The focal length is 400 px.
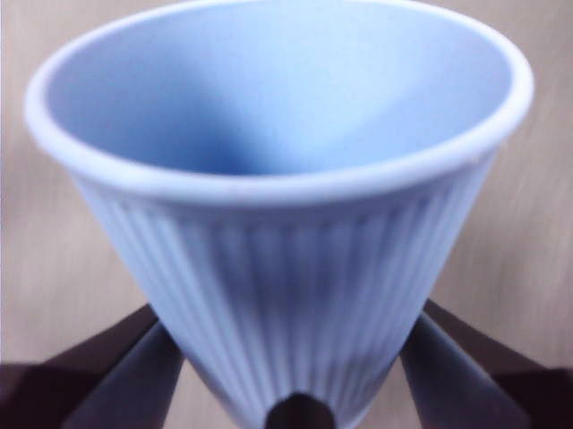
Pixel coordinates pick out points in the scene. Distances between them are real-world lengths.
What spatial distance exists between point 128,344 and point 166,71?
2.47 inches

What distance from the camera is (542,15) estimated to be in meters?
0.380

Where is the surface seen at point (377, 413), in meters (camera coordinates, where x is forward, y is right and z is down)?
(0.190, 0.039, 0.094)

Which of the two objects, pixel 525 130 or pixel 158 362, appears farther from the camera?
pixel 525 130

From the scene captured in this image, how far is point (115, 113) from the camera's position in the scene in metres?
0.085

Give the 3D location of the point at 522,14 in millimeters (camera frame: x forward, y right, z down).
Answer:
(382, 216, -188)

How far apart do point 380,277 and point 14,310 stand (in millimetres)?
237

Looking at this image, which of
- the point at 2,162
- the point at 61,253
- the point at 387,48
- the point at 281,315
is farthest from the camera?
the point at 2,162

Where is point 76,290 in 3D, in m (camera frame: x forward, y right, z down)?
(0.229, -0.123, 0.044)

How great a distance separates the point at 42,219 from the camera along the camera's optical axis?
0.259 m

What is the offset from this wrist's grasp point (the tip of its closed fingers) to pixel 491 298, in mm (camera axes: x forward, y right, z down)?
(86, 107, 20)

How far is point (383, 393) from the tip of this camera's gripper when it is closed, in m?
0.097

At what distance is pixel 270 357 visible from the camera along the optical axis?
0.073m

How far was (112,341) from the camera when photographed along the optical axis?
0.291 ft

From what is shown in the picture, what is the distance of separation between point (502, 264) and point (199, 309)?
21.1cm

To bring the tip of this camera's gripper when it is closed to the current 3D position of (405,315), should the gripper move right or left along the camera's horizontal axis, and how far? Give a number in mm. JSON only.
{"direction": "right", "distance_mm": 22}

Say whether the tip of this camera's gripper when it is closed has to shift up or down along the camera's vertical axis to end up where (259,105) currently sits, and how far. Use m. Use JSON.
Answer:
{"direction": "up", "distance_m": 0.056}

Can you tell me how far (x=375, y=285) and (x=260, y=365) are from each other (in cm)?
2.9

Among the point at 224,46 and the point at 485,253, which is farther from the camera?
the point at 485,253

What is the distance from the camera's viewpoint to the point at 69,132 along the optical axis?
2.68 inches

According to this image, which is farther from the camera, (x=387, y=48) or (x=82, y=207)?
(x=82, y=207)

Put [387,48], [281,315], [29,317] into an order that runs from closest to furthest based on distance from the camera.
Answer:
[281,315], [387,48], [29,317]

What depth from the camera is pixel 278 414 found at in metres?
0.075

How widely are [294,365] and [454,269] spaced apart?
0.591 feet

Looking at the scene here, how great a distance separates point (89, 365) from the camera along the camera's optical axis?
78 millimetres

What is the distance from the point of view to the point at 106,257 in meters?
0.241
